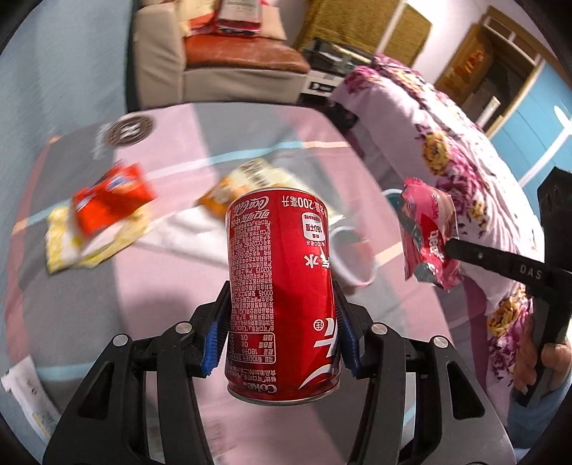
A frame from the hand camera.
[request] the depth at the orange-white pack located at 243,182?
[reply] It's roughly 9.2 inches from the lens.
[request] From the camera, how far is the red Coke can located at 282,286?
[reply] I'd estimate 3.2 inches.
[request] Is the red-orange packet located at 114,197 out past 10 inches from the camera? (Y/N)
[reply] N
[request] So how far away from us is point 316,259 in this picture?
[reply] Its depth is about 3.5 inches.
